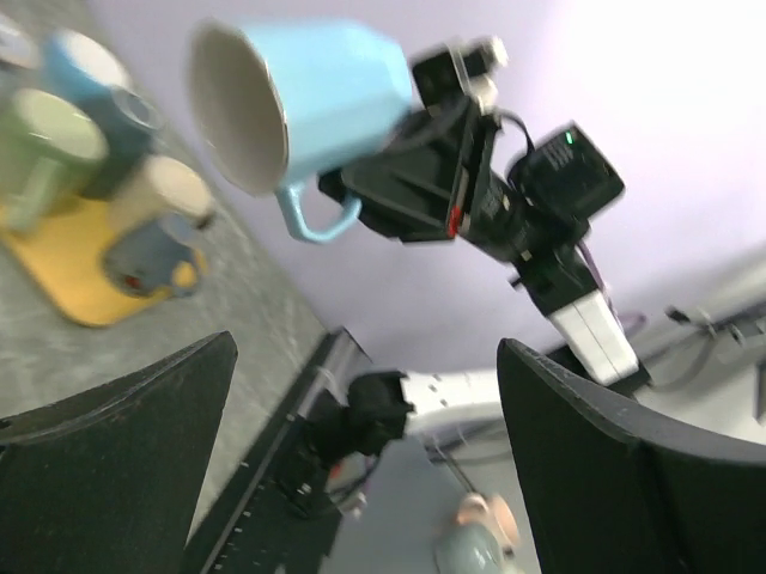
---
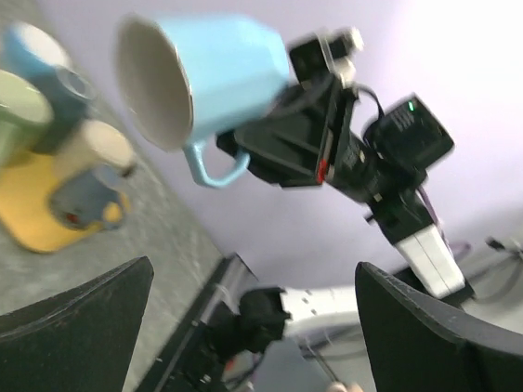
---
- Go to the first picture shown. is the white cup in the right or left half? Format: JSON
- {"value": "left"}
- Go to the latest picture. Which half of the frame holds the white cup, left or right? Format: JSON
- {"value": "left"}
